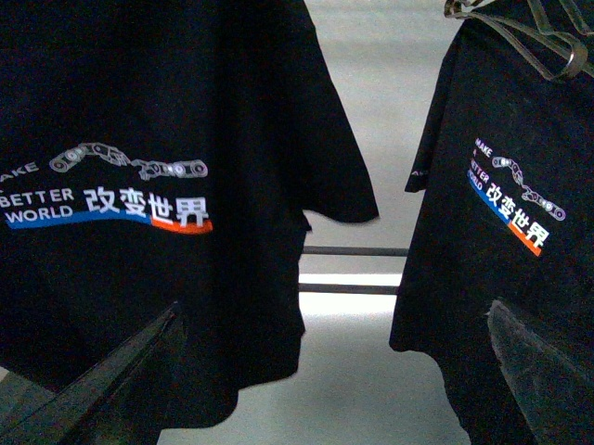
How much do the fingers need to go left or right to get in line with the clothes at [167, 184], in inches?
left 5
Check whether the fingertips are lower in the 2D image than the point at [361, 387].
no
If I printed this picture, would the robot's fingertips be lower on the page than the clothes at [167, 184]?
yes
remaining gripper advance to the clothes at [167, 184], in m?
0.23
